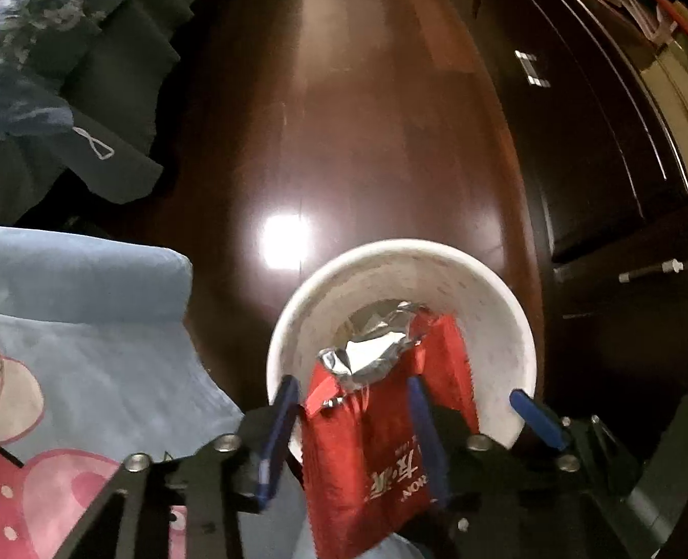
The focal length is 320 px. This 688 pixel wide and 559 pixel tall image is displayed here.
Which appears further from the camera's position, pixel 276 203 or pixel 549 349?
pixel 276 203

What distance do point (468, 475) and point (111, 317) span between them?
300 millimetres

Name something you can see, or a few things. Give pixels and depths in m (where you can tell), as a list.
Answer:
- red wrapper [382,458]
- white bin [520,320]: 0.222 m
- blue blanket [101,320]: 0.218 m

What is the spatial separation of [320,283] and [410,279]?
0.126 metres

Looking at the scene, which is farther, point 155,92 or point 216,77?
point 216,77

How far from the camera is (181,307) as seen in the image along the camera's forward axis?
0.333 meters

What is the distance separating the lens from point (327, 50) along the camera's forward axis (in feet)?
1.983

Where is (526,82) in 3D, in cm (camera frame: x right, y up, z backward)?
(30.8, 34.8, -39.4)

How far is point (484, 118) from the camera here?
536 millimetres

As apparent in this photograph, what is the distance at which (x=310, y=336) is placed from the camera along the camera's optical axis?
0.305 m

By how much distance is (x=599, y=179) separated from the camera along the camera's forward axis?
0.882ft

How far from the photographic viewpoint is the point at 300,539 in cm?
21.0

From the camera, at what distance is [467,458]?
0.229 feet

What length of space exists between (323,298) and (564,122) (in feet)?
1.333

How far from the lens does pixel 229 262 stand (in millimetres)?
535

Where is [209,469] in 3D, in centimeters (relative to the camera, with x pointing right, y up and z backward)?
(-3.5, -4.8, -6.4)

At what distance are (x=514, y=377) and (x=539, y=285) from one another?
0.305 metres

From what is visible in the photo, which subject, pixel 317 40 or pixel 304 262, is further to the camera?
pixel 317 40
